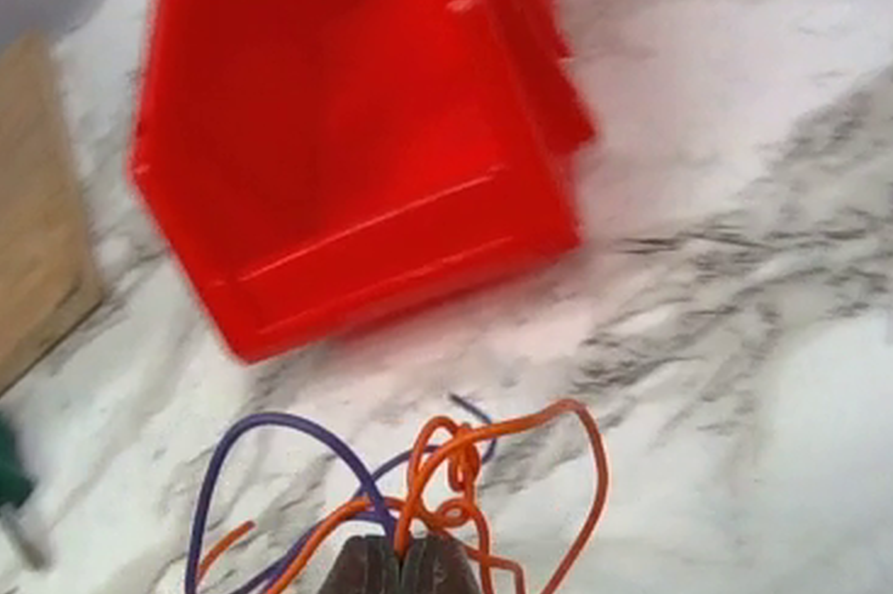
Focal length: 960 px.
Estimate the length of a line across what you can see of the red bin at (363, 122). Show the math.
Real size ~ 13.3 cm
Opposite edges: (139, 104), (582, 104)
Apparent size = 582 - 139 = 443 px
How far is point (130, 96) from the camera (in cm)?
46.0
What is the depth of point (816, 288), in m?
0.238
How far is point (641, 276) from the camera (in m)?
0.267
